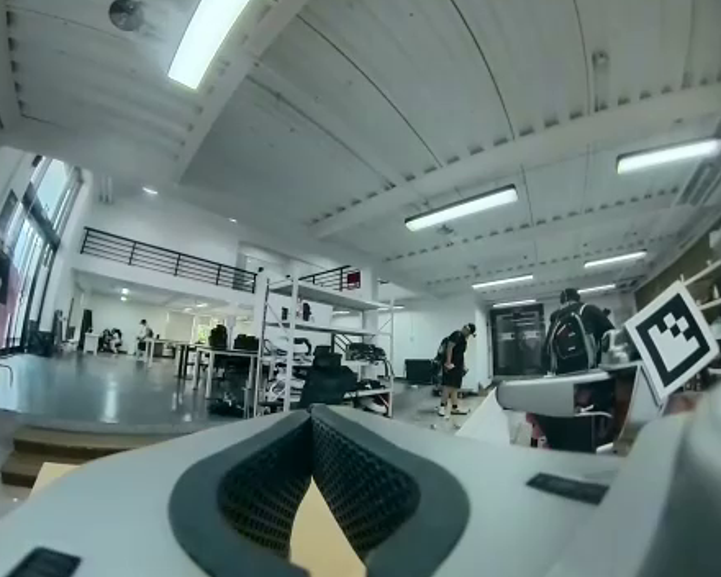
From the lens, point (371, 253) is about 4.34 m away.
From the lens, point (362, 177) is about 2.44 m away.
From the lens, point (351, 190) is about 2.65 m away.
